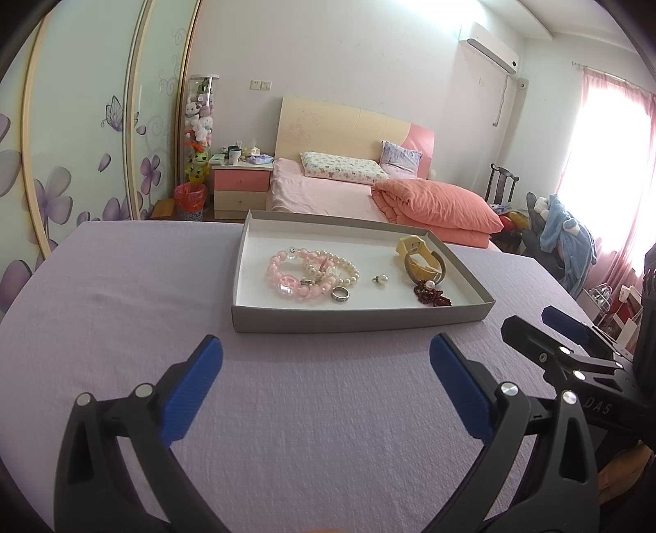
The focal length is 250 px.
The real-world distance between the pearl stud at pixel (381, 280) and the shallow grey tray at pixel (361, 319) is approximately one hundred two millimetres.
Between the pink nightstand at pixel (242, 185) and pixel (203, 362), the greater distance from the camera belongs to the pink nightstand at pixel (242, 185).
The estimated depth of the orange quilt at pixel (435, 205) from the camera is one thousand one hundred sixty-eight millimetres.
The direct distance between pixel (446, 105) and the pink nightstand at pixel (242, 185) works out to two thousand one hundred thirty-seven millimetres.
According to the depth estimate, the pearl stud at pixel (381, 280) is three hundred thirty millimetres from the camera.
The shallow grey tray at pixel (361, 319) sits two hundred forty-two millimetres from the camera.
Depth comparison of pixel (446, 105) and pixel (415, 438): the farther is pixel (446, 105).
